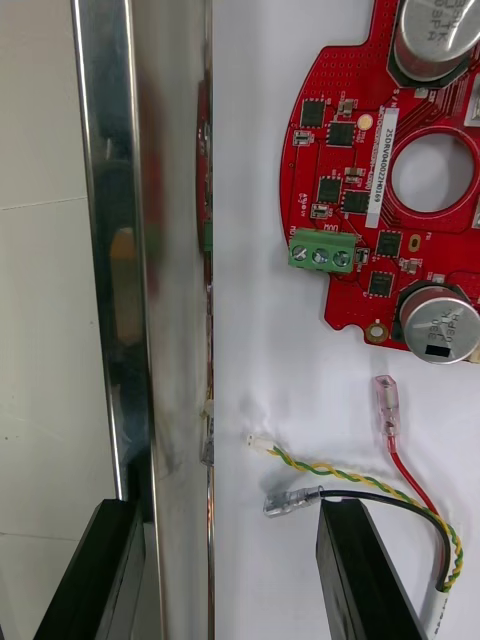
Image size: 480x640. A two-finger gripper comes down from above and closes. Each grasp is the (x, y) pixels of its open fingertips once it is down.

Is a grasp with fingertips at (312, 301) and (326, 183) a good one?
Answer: Yes

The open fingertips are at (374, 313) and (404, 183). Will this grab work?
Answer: No

